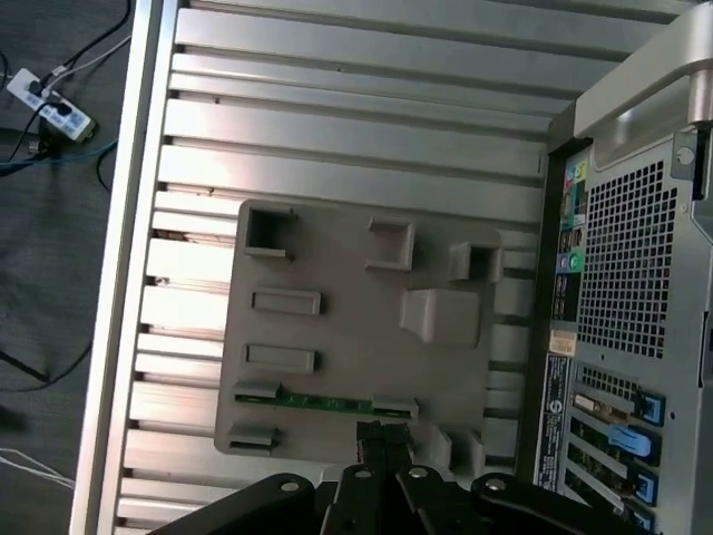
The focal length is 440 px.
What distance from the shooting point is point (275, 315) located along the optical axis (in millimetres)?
359

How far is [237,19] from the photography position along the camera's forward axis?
37.4 centimetres

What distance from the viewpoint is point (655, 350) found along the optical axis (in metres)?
0.23

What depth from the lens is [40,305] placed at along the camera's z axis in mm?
1189

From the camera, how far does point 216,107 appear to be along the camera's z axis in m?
0.37

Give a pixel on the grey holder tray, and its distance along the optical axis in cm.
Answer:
(357, 280), 36.3 cm

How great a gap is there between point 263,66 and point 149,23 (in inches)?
4.02

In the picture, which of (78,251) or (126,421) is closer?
(126,421)

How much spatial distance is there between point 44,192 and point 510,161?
4.233 feet

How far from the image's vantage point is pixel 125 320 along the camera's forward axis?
363mm

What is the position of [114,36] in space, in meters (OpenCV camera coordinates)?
(-0.682, -0.675, 1.238)

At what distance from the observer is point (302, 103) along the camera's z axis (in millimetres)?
373

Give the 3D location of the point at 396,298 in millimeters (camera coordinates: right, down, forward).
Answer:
(34, 20, 363)

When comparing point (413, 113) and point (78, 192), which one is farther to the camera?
point (78, 192)

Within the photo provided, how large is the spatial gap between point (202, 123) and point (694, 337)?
0.37m

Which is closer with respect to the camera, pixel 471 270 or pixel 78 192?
pixel 471 270

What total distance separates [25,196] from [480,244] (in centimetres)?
133.1

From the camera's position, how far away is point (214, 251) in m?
0.37
